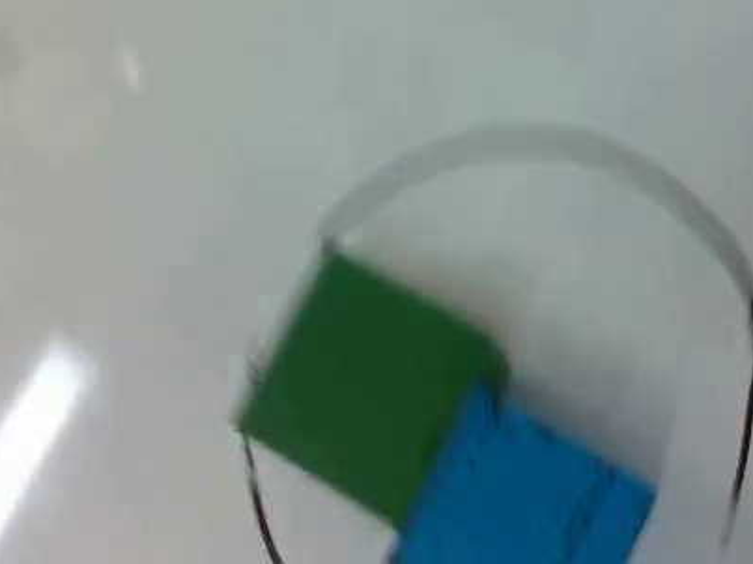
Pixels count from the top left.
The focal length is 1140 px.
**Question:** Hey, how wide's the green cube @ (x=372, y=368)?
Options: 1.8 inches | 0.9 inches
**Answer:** 1.8 inches

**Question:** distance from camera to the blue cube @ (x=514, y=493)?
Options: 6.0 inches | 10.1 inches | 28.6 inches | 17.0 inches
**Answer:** 10.1 inches

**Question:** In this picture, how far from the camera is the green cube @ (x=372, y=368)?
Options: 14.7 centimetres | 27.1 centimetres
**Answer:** 27.1 centimetres

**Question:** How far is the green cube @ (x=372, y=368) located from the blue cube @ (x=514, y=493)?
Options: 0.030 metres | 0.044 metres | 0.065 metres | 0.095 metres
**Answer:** 0.044 metres

